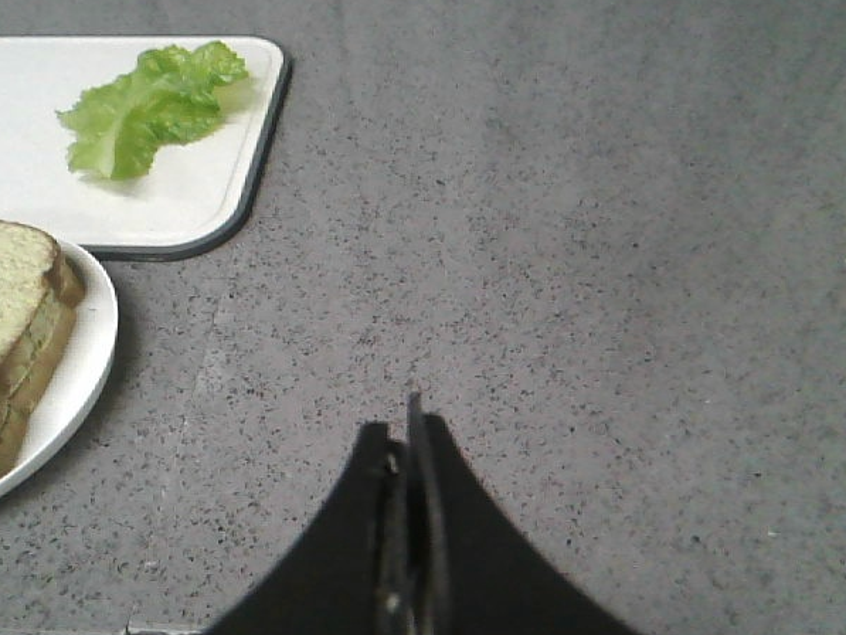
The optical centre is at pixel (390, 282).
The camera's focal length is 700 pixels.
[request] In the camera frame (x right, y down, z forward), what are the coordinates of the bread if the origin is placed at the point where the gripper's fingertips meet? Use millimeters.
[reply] -189, -28, 231
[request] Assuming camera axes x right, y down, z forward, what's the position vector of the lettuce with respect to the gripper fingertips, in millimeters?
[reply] -158, -154, 363
